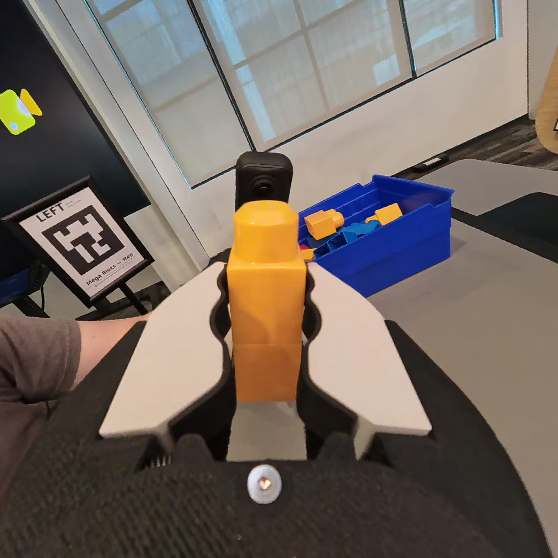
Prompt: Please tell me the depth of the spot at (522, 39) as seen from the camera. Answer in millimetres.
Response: 2535 mm

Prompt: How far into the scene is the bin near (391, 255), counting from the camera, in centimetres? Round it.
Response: 40 cm

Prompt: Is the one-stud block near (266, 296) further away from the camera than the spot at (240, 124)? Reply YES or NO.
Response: NO

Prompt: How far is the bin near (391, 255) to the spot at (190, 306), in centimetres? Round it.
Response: 36 cm

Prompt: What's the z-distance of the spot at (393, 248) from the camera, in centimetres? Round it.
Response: 40 cm

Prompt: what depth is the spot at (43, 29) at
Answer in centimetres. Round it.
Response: 186 cm

